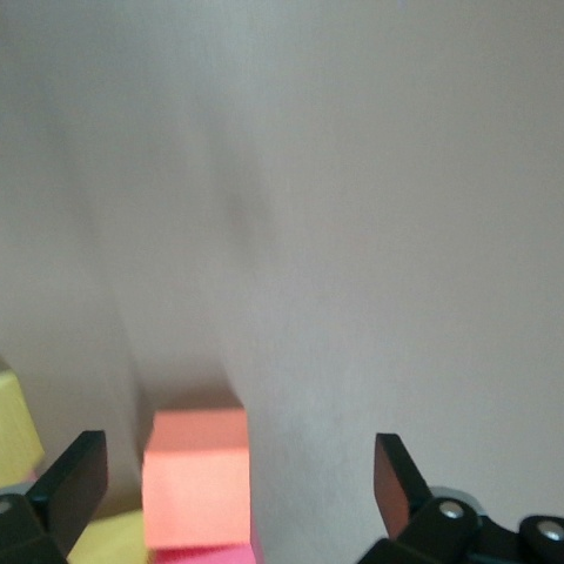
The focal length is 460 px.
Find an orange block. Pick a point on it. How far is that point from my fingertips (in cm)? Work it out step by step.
Where the fingertips would meet: at (240, 459), depth ≈ 16.4 cm
Orange block: at (196, 464), depth ≈ 24.9 cm
Forward = object depth - fingertip depth = 24.9 - 16.4 = 8.5 cm
Right of the fingertips ≈ -2.9 cm
Down from the fingertips ≈ 3.5 cm
Straight-line distance = sqrt(forward^2 + right^2 + down^2) = sqrt(8.5^2 + (-2.9)^2 + 3.5^2) = 9.6 cm
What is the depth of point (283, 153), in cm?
29.4
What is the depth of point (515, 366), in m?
0.33
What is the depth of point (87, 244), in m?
0.29
